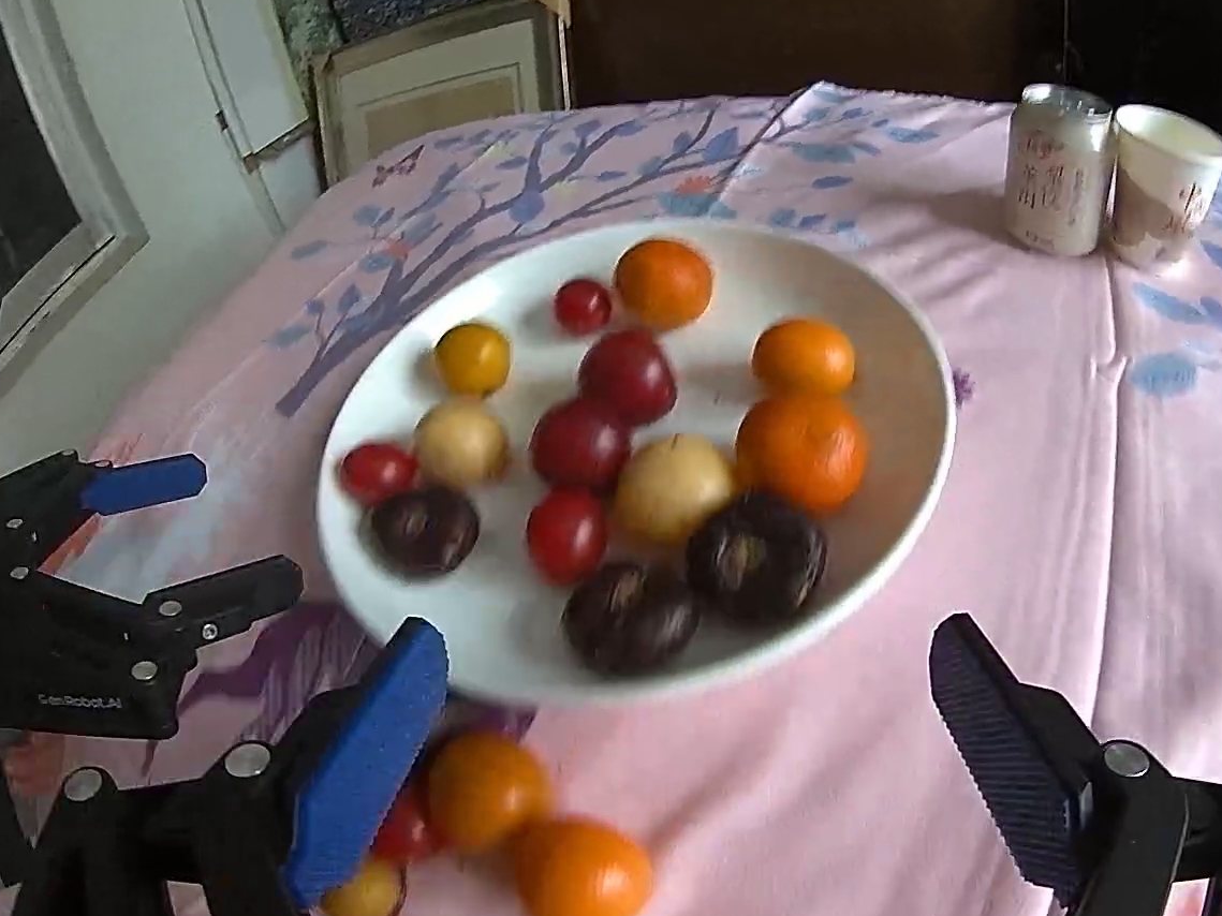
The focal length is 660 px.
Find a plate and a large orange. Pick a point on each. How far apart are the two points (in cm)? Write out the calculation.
Plate: pixel (499, 610), depth ~ 22.4 cm
Large orange: pixel (803, 451), depth ~ 21.0 cm
Gap in the image plane ~ 11.9 cm
Depth gap = 22.4 - 21.0 = 1.4 cm
Straight-line distance = sqrt(gap in the image plane**2 + depth gap**2) = sqrt(11.9**2 + 1.4**2) = 12.0 cm
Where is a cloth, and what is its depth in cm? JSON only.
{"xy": [1196, 523], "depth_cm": 20.2}
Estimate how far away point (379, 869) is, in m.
0.155
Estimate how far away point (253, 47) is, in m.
1.031
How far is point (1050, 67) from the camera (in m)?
0.838
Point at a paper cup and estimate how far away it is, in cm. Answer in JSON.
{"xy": [1172, 160], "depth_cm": 25.4}
